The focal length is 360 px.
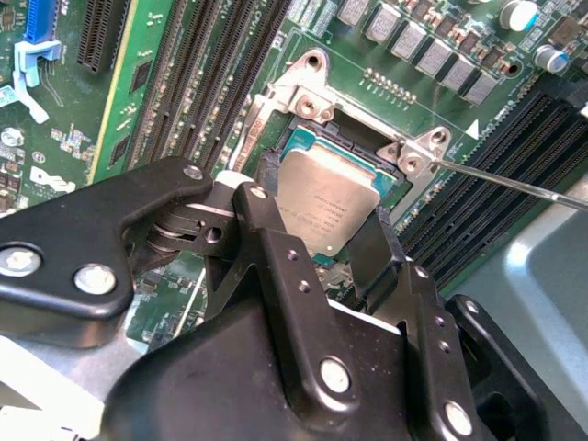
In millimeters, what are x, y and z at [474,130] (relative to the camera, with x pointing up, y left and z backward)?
(34, -70, -139)

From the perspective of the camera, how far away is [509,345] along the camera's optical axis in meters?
0.104

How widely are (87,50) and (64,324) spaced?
0.100 meters

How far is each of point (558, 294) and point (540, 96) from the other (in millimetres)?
78

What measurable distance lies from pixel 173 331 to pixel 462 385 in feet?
0.581

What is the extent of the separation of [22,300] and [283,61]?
10.6 centimetres

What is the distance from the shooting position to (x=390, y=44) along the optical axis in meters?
0.120

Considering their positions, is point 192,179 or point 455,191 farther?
point 455,191

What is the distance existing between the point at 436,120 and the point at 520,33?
3.7 centimetres

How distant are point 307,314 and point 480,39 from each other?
0.364 ft

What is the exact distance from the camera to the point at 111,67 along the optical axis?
0.422 ft

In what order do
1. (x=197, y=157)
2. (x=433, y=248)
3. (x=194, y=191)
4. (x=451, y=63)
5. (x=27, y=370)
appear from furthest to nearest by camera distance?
(x=433, y=248) → (x=197, y=157) → (x=451, y=63) → (x=194, y=191) → (x=27, y=370)

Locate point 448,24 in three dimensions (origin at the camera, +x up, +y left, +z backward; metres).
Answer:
(0.064, -0.051, -0.118)

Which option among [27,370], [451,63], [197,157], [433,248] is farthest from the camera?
[433,248]

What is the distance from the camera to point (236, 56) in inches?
4.89

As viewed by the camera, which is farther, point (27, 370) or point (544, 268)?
point (544, 268)

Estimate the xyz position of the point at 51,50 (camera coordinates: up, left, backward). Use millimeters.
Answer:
(57, 82, -123)

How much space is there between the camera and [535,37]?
0.120m

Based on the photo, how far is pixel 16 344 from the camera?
0.054 m

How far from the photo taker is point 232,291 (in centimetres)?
9.3

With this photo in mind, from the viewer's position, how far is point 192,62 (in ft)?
0.411

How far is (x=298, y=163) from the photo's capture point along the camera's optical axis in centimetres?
14.0

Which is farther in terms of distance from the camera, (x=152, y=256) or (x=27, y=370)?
(x=152, y=256)
